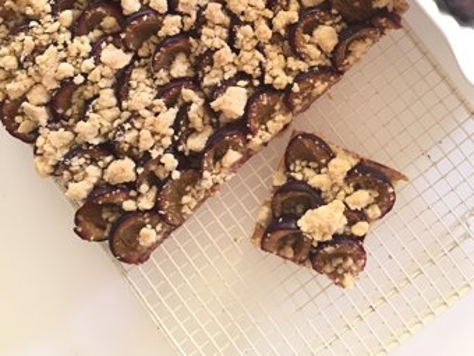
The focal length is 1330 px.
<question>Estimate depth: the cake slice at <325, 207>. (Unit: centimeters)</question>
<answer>90.8 cm</answer>
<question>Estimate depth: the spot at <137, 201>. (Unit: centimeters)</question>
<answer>90.6 cm</answer>
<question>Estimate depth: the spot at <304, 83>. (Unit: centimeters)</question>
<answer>90.6 cm</answer>
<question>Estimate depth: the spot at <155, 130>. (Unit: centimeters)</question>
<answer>90.4 cm</answer>
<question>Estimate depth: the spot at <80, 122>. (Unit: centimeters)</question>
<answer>90.9 cm</answer>
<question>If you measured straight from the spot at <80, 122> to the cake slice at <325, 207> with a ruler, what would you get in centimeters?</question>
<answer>17.7 cm</answer>
